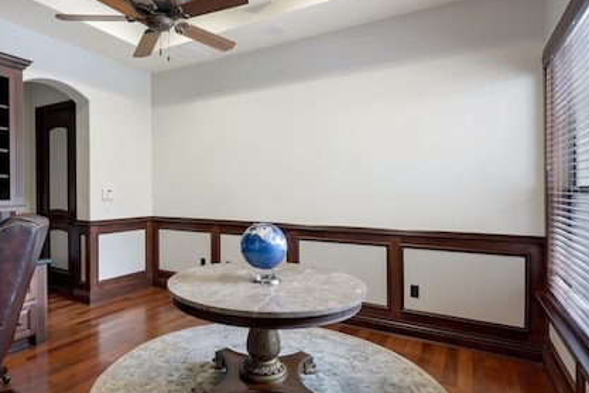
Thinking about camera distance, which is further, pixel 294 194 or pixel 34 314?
pixel 294 194

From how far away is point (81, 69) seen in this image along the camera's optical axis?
3.99 m

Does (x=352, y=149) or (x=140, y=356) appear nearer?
(x=140, y=356)

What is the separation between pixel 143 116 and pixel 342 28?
268cm

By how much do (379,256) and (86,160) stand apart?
331 cm

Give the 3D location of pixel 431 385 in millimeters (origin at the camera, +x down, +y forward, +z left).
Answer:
(1227, 2663, -864)

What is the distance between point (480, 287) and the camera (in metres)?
3.40

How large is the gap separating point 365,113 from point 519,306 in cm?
202

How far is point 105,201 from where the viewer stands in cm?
427

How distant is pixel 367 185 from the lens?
380 cm

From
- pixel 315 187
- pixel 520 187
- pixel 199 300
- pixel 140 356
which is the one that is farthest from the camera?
pixel 315 187

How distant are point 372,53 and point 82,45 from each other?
3.02m

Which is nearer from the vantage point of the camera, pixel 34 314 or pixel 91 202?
pixel 34 314

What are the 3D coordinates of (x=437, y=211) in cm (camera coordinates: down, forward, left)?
(13, 356, -119)

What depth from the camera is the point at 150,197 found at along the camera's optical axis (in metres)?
4.95

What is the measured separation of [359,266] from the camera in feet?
12.6

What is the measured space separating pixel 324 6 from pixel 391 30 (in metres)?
0.70

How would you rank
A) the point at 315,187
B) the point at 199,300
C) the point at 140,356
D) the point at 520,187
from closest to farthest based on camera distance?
1. the point at 199,300
2. the point at 140,356
3. the point at 520,187
4. the point at 315,187

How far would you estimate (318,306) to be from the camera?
6.53 ft

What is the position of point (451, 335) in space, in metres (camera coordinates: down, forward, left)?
(1.17, 3.46, -1.28)

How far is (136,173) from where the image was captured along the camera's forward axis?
4.73 metres

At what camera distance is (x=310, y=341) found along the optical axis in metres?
3.25

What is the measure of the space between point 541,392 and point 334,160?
234 centimetres
